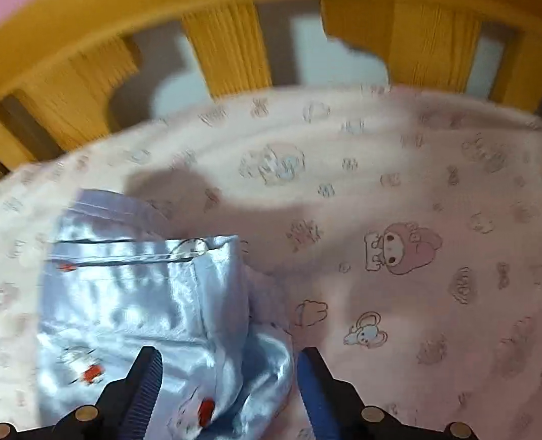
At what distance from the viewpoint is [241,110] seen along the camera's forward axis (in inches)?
7.87

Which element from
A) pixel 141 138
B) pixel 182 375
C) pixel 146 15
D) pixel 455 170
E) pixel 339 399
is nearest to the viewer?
pixel 339 399

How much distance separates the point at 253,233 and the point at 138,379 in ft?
0.354

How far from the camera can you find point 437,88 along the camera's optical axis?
0.187m

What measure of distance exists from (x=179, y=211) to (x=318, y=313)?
0.102 meters

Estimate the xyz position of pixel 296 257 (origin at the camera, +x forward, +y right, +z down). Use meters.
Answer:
(0.165, 0.013, 0.020)

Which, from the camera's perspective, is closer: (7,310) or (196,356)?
(196,356)

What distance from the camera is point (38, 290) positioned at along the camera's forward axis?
7.39 inches

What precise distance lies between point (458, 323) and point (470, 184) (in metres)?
0.087

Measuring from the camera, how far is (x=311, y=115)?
7.62 inches

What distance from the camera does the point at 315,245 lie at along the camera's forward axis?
0.545ft

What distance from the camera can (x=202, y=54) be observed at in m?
0.180

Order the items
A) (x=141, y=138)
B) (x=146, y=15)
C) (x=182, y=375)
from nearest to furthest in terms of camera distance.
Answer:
(x=182, y=375) → (x=146, y=15) → (x=141, y=138)

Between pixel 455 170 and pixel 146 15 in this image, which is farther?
pixel 455 170

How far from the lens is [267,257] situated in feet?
0.550

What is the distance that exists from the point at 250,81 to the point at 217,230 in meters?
0.105

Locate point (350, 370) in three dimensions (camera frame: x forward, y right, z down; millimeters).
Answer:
(139, 41, 72)

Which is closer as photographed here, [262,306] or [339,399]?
[339,399]

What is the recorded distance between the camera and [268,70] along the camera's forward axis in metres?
0.191

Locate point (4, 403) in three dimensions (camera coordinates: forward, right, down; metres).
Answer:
(0.152, -0.218, 0.143)

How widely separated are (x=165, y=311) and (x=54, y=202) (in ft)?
0.561

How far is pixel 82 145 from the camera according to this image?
0.758 feet

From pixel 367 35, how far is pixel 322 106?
2.37 inches
